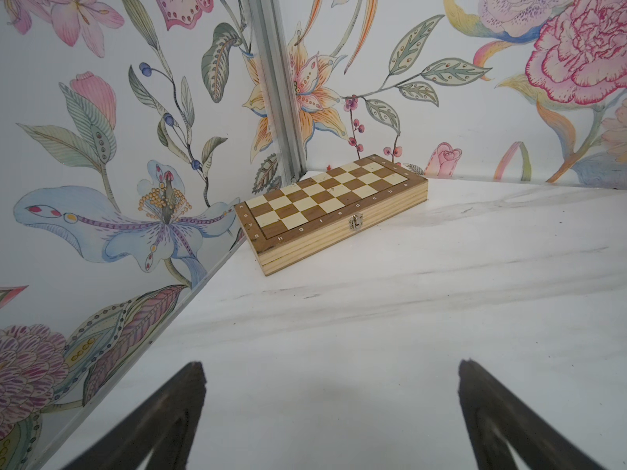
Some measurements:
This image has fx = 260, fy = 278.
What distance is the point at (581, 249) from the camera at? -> Looks like 25.1 centimetres.
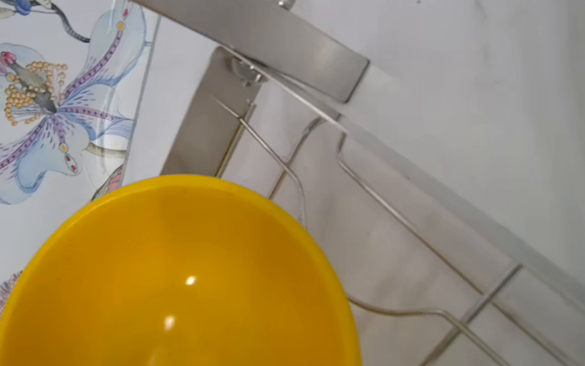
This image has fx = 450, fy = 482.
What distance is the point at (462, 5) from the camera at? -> Looks like 19.5 centimetres.
